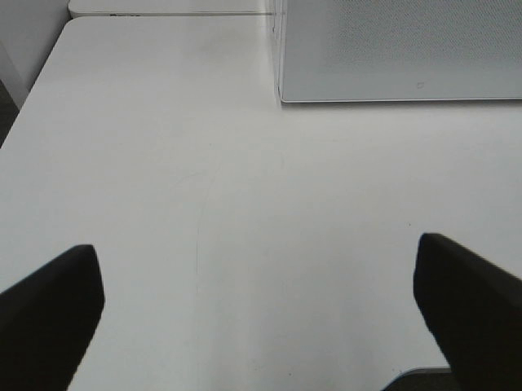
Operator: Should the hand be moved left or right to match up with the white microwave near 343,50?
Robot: My answer: right.
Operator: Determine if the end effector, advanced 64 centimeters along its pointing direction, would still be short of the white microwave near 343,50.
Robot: No
